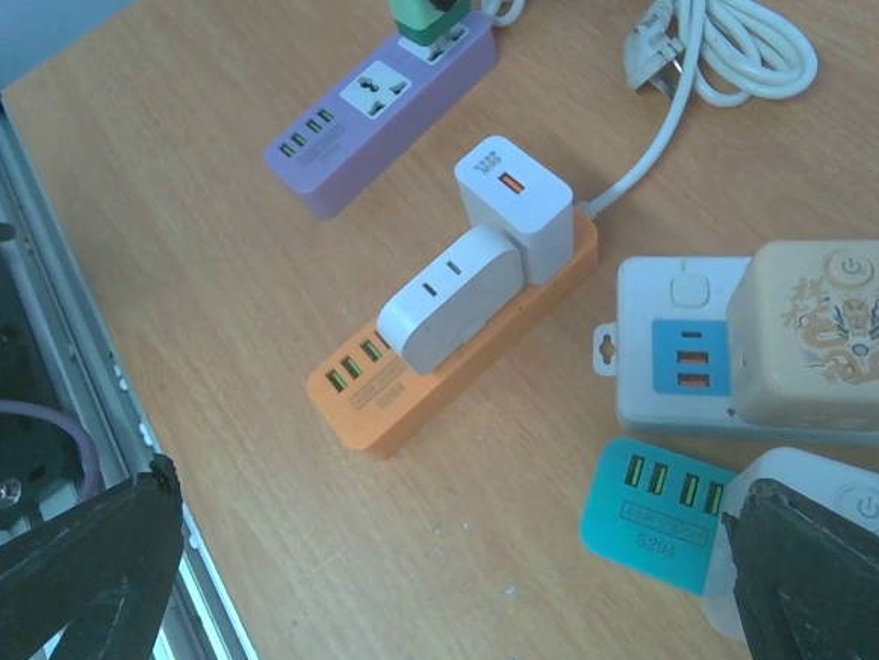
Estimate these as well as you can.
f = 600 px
Query: whats the distance gripper tips -> the white tiger-print socket cube seen at <831, 321>
No need to be exact.
Result: The white tiger-print socket cube seen at <831, 321> is 158 millimeters away.
Query: whats the distance gripper tips -> the orange power strip seen at <371, 397>
No need to be exact.
Result: The orange power strip seen at <371, 397> is 187 millimeters away.
